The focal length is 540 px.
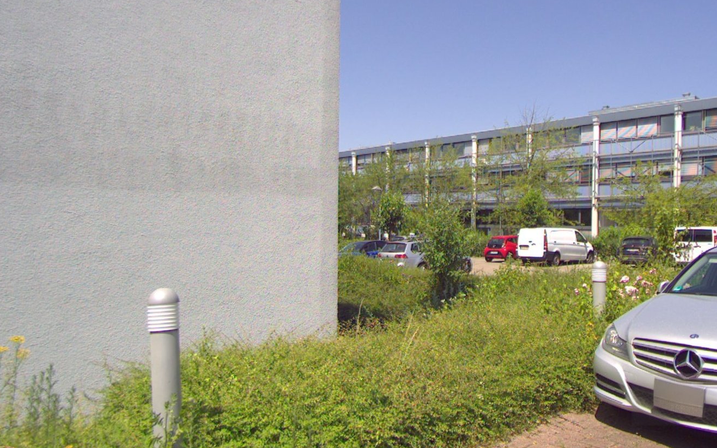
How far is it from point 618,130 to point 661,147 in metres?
3.55

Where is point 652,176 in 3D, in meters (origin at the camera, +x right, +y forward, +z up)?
(17.85, 31.55, 2.76)

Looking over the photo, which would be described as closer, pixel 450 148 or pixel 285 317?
pixel 285 317

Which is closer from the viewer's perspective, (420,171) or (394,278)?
(394,278)

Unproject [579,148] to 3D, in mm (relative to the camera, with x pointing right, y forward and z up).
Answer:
(17781, 42230, 5795)

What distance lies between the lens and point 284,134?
310 inches

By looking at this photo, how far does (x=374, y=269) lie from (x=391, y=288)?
4.23 feet

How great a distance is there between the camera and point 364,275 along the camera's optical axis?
17686mm

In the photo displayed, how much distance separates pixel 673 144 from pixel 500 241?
1680cm

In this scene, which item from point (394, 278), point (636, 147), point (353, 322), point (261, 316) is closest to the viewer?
point (261, 316)

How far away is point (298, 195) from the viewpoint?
8033 millimetres

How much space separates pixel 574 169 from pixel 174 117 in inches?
1609

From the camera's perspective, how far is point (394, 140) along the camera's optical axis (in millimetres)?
58306

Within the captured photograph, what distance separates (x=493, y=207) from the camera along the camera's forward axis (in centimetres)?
3958

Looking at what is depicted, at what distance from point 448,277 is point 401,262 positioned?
374cm

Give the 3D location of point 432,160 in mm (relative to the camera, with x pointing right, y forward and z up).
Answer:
(7616, 54328, 6179)

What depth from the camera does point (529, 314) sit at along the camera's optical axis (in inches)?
247

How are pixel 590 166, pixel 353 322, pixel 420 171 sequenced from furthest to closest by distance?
1. pixel 420 171
2. pixel 590 166
3. pixel 353 322

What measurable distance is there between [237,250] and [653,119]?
3898 cm

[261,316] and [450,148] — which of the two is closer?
[261,316]

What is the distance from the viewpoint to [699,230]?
2077 centimetres

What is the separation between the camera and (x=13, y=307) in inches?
235

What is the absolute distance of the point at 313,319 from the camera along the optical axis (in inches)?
323
